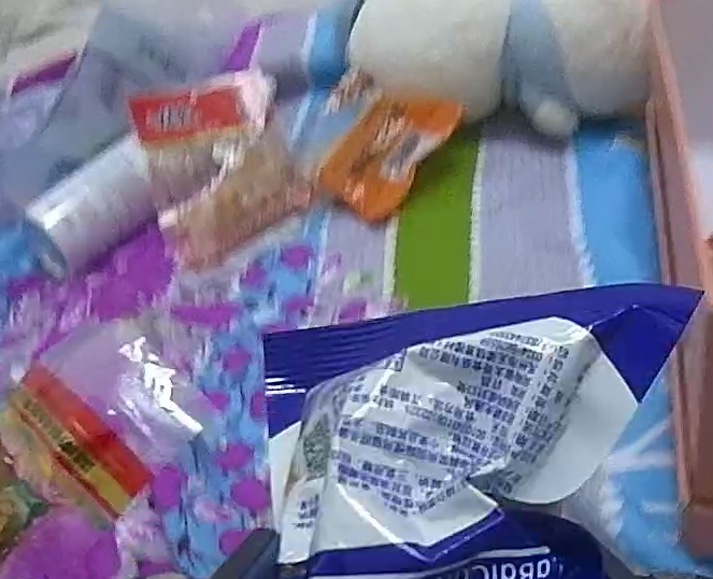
Prompt: 20 centimeters — is the crinkled blue-white bag near [456, 442] closer than that to the camera?
Response: yes

Prompt: Roughly how far is the crinkled blue-white bag near [456, 442] from pixel [26, 504] in the actual scene?
Response: 12.0 centimeters

Prompt: distance camera pixel [330, 375]
Response: 14.2 centimeters

Prompt: Give the range difference of pixel [489, 271] relative to pixel [79, 434].
Response: 22.7 centimeters

Prompt: Need depth of pixel [83, 154] from the camera.
Response: 54.6 centimeters

Prompt: Tell me the distance from the viewpoint to pixel [26, 504].
Response: 18.6 centimeters

Prompt: How far off is pixel [134, 297] from whoever took this picture?
Response: 46.4 centimeters

